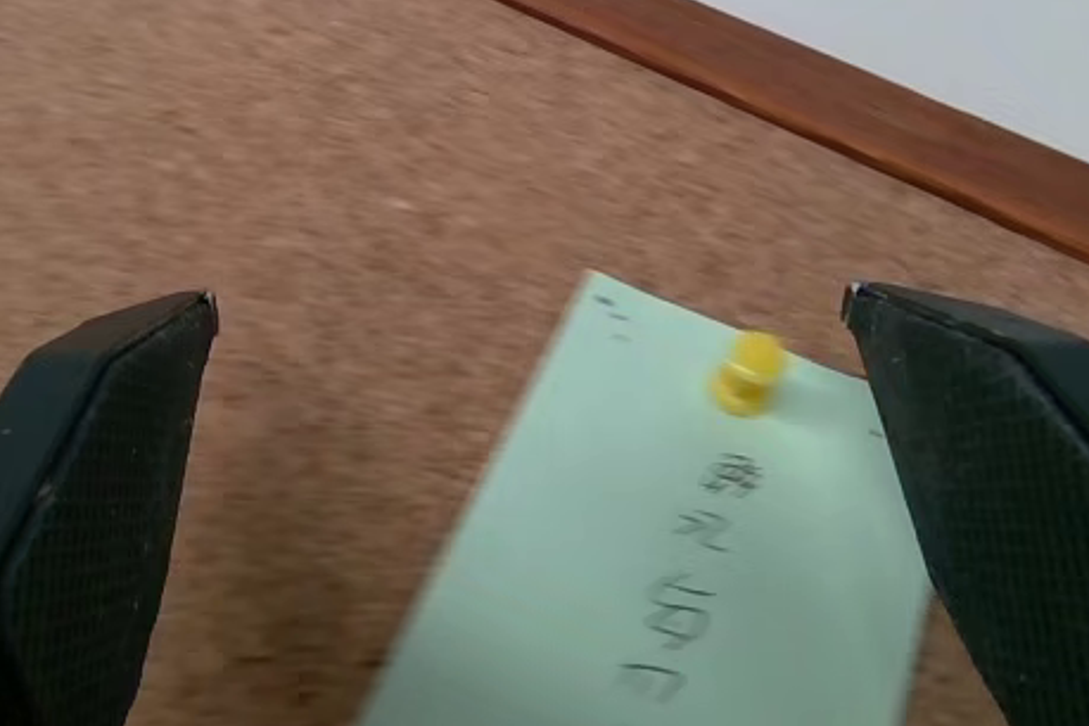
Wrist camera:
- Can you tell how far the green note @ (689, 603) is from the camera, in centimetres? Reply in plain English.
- The camera sees the green note @ (689, 603) at a depth of 10.3cm.
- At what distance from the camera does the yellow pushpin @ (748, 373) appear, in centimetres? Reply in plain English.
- From the viewpoint of this photo, the yellow pushpin @ (748, 373) is 11.1cm away.
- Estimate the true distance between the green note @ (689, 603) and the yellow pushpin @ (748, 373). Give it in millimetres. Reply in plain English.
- As the crow flies, the green note @ (689, 603) to the yellow pushpin @ (748, 373) is 27mm.
